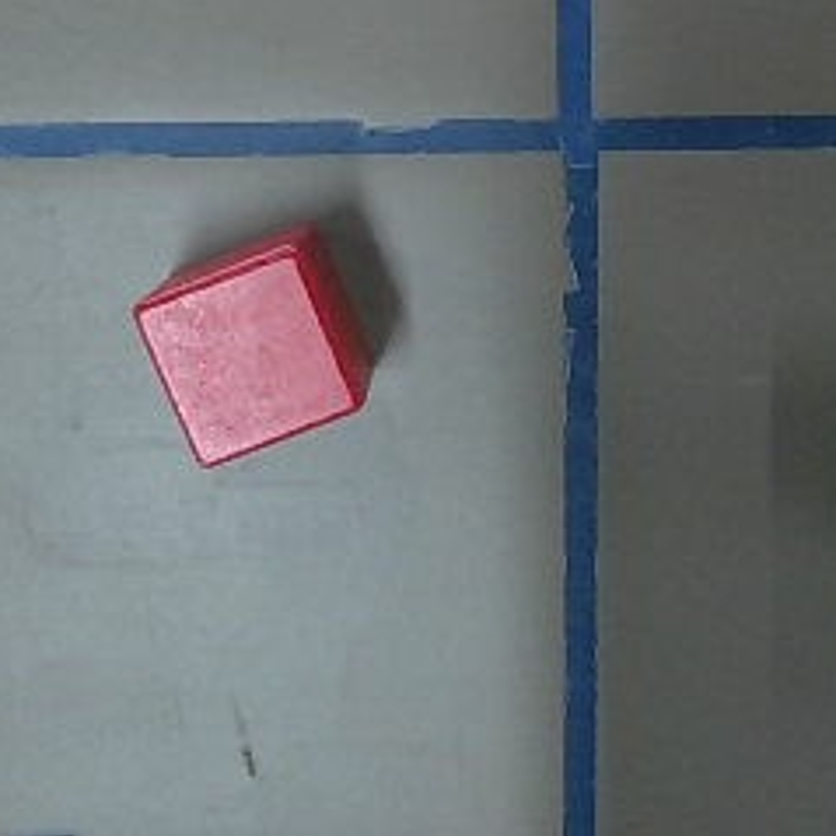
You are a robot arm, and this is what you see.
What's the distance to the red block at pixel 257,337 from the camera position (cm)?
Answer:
44 centimetres
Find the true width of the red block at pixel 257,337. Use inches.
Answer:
2 inches
